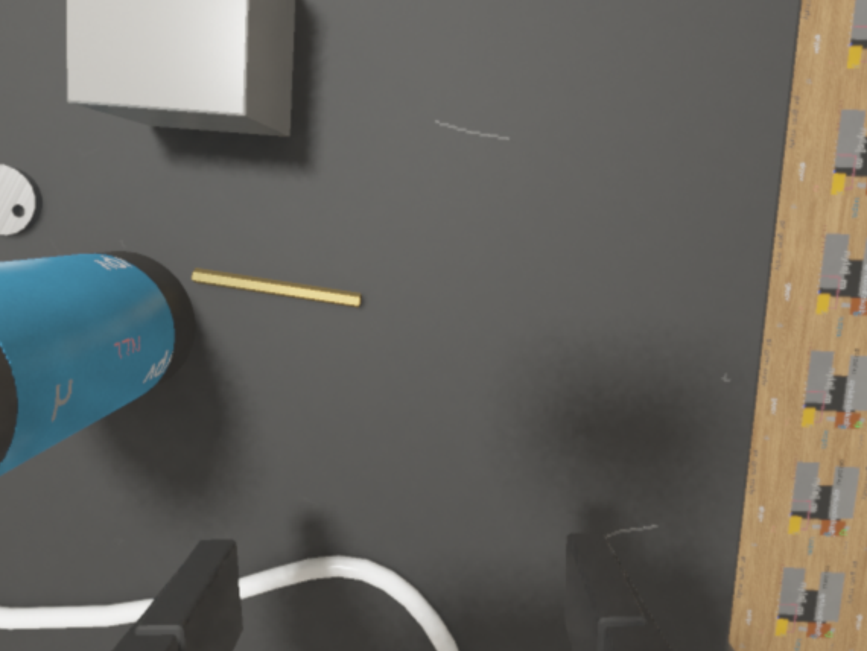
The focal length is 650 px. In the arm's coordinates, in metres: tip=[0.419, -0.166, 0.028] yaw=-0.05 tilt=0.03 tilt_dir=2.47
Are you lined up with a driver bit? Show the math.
Driver bit: at (277, 288)
Going straight down, the gripper lands at: (417, 486)
Gap right in the image ≈ -0.039 m
Gap up in the image ≈ 0.063 m
Image right, in the arm's axes = (cos(yaw), sin(yaw)) = (cos(-0.05), sin(-0.05)) = (0.999, -0.050)
Image up, in the arm's axes = (-sin(yaw), cos(yaw)) = (0.050, 0.999)
Move = gap right × image right + gap up × image up = -0.039 × (0.999, -0.050) + 0.063 × (0.050, 0.999) = (-0.036, 0.065) m
Target = tip + move = (0.419, -0.166) + (-0.036, 0.065) = (0.383, -0.101) m
Length of the move = √((-0.036)² + 0.065²) = 0.074 m
Lined up (within 0.02 m)? 0.074 ≥ 0.02, so no
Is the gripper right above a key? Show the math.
Key: at (0, 196)
Going straight down, the gripper lands at: (417, 486)
Gap right in the image ≈ -0.118 m
Gap up in the image ≈ 0.090 m
Image right, in the arm's axes = (cos(yaw), sin(yaw)) = (cos(-0.05), sin(-0.05)) = (0.999, -0.050)
Image up, in the arm's axes = (-sin(yaw), cos(yaw)) = (0.050, 0.999)
Move = gap right × image right + gap up × image up = -0.118 × (0.999, -0.050) + 0.090 × (0.050, 0.999) = (-0.113, 0.096) m
Target = tip + move = (0.419, -0.166) + (-0.113, 0.096) = (0.306, -0.070) m
Length of the move = √((-0.113)² + 0.096²) = 0.148 m
Lined up (within 0.02 m)? 0.148 ≥ 0.02, so no
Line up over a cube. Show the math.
Cube: at (181, 37)
Going straight down, the gripper lands at: (417, 486)
Gap right in the image ≈ -0.047 m
Gap up in the image ≈ 0.123 m
Image right, in the arm's axes = (cos(yaw), sin(yaw)) = (cos(-0.05), sin(-0.05)) = (0.999, -0.050)
Image up, in the arm's axes = (-sin(yaw), cos(yaw)) = (0.050, 0.999)
Move = gap right × image right + gap up × image up = -0.047 × (0.999, -0.050) + 0.123 × (0.050, 0.999) = (-0.041, 0.125) m
Target = tip + move = (0.419, -0.166) + (-0.041, 0.125) = (0.378, -0.041) m
Length of the move = √((-0.041)² + 0.125²) = 0.132 m
Lined up before moving (within 0.02 m)? 0.132 ≥ 0.02, so no
